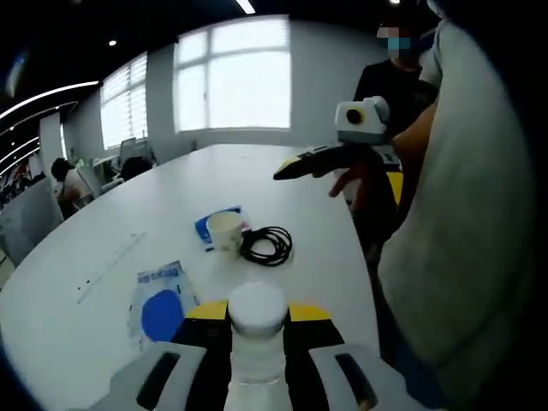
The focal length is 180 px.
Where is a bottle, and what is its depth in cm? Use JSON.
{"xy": [258, 304], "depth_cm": 8.4}
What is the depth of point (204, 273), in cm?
33.0
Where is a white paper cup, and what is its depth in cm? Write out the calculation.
Pixel: (225, 224)
Endpoints: (224, 211), (224, 254)
Apparent span = 254 - 211 = 43 px
Real span ≈ 8.7 cm
Depth = focal length · real span / apparent span = 180 · 8.7 / 43 = 36.4 cm
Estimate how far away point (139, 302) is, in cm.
24.8
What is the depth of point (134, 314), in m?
0.224
